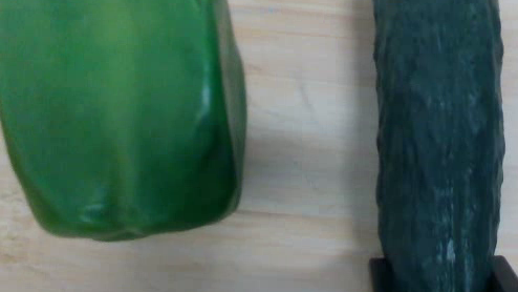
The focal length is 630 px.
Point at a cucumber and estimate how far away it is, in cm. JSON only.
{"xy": [438, 158], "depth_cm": 17.4}
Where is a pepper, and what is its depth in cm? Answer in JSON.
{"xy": [115, 106], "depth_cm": 15.9}
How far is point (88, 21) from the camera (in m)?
0.160
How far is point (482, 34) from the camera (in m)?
0.177
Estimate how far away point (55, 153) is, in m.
0.159
